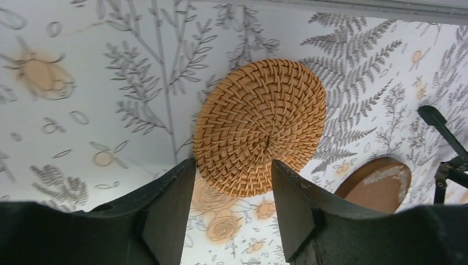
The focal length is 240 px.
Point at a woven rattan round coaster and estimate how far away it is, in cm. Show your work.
Location: (260, 122)
Edge pixels: (198, 168), (320, 83)
Span in the image = sqrt((320 - 198)^2 + (168 - 83)^2) = 149 px
Actual span: about 9.7 cm
Distance = focal length * actual span / span in the image = 240 * 9.7 / 149 = 15.6 cm
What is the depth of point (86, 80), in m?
0.109
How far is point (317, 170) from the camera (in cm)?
20.4
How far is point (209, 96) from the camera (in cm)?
13.5
